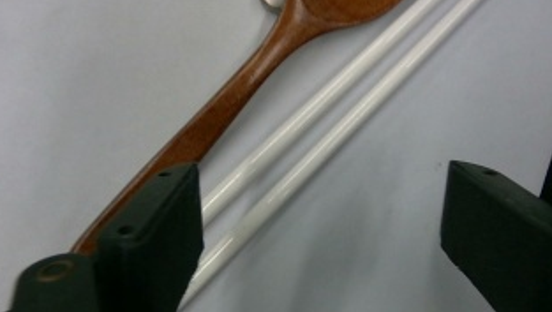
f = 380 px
Operator: The wooden spoon at (272, 44): less than 250 mm from camera? Write 1 for yes and 0 for no.
Robot: 1
Operator: What's the distance between the wooden spoon at (272, 44) and the white chopsticks at (371, 99)?
Robot: 39 mm
Operator: Please tell me the depth of the white chopsticks at (371, 99) as seen from the camera.
Robot: 134 mm
Operator: is pixel (432, 16) further away than 70 mm from cam
Write 1 for yes and 0 for no.
Robot: 1
Operator: How far is pixel (37, 177) from me, looking through this camera?
Robot: 145 mm
